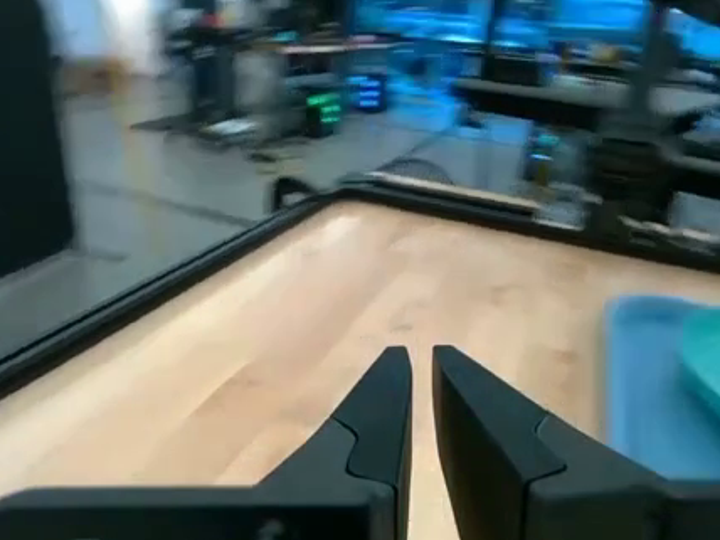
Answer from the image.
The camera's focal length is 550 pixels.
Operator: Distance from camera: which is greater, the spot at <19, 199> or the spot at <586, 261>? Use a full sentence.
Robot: Ranking the spot at <19, 199> and the spot at <586, 261> by depth, the farther comes out as the spot at <19, 199>.
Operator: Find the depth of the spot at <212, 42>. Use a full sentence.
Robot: From the viewpoint of this photo, the spot at <212, 42> is 3.86 m away.
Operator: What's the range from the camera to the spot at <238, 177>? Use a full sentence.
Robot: The depth of the spot at <238, 177> is 3.48 m.
